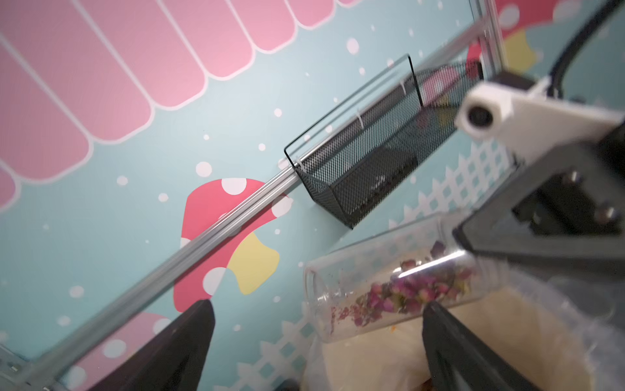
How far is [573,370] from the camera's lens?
0.527 ft

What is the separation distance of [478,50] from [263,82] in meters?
0.652

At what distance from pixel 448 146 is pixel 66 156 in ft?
2.800

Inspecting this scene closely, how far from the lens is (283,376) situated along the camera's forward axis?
20.91 inches

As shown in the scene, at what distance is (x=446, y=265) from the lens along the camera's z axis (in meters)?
0.141

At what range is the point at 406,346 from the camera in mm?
351

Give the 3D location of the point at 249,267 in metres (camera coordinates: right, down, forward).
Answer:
(-0.143, 0.156, 0.470)

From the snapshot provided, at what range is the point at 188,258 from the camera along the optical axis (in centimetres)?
38.6

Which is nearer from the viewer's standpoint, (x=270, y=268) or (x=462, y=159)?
(x=270, y=268)

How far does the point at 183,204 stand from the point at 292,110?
11.08 inches

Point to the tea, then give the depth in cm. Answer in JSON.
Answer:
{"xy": [406, 294], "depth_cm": 14.5}

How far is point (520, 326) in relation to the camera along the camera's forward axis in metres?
0.218

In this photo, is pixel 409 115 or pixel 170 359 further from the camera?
pixel 409 115

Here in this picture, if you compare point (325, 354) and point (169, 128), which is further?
point (169, 128)

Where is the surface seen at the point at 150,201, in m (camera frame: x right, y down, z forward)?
(-0.295, 0.019, 0.389)

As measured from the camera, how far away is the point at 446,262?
0.142m

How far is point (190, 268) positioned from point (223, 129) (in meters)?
0.262

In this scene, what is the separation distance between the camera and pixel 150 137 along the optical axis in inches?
15.01
